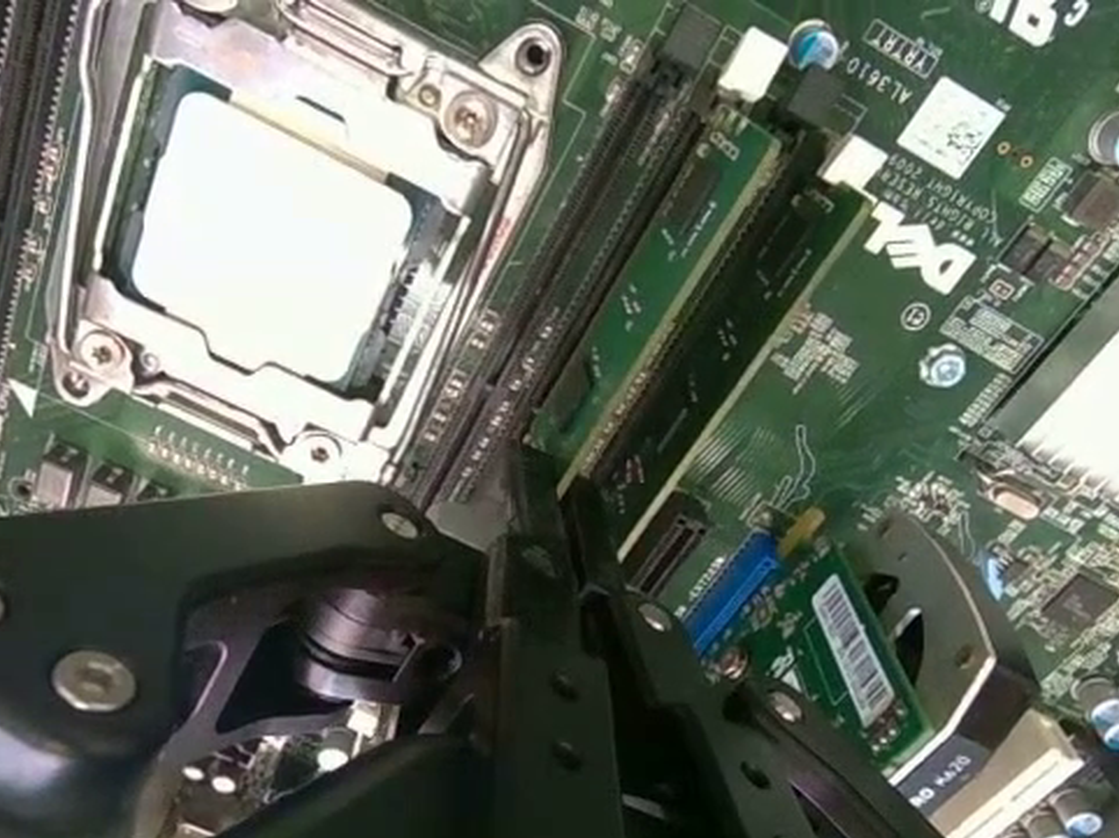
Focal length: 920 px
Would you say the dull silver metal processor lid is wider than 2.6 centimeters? Yes.
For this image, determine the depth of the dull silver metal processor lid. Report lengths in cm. About 16.1 centimeters.
